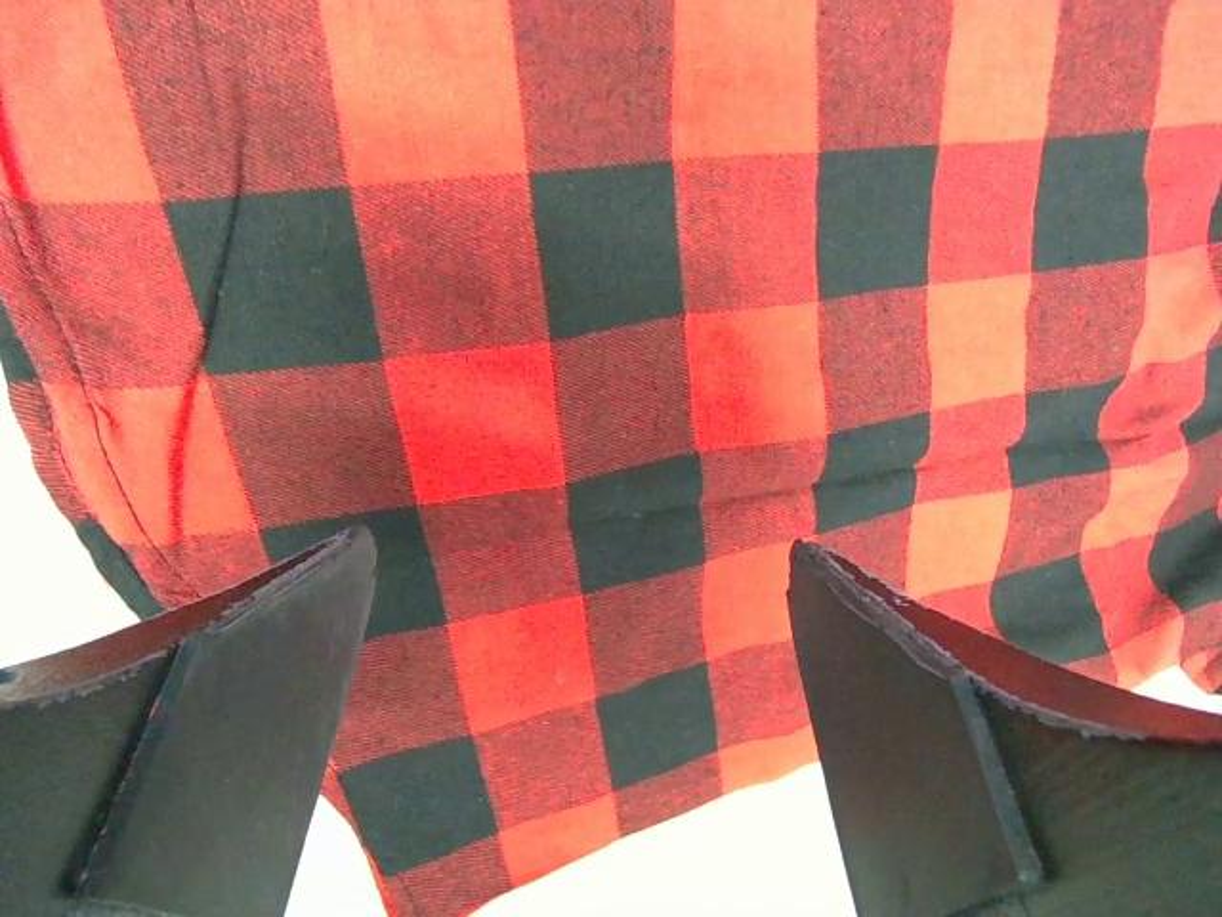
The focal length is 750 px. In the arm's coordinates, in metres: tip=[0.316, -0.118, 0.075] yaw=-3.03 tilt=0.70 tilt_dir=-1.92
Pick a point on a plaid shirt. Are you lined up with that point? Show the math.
Plaid shirt: at (604, 300)
Going straight down, the gripper lands at: (513, 475)
Offset right in the picture ≈ 0.024 m
Offset up in the picture ≈ 0.046 m
Picture right, in the arm's axes = (cos(yaw), sin(yaw)) = (cos(-3.03), sin(-3.03)) = (-0.994, -0.111)
Picture up, in the arm's axes = (-sin(yaw), cos(yaw)) = (0.111, -0.994)
Move = offset right × picture right + offset up × picture up = 0.024 × (-0.994, -0.111) + 0.046 × (0.111, -0.994) = (-0.019, -0.048) m
Target = tip + move = (0.316, -0.118) + (-0.019, -0.048) = (0.297, -0.166) m
Length of the move = √((-0.019)² + (-0.048)²) = 0.052 m
Lined up (within 0.02 m)? 0.052 ≥ 0.02, so no
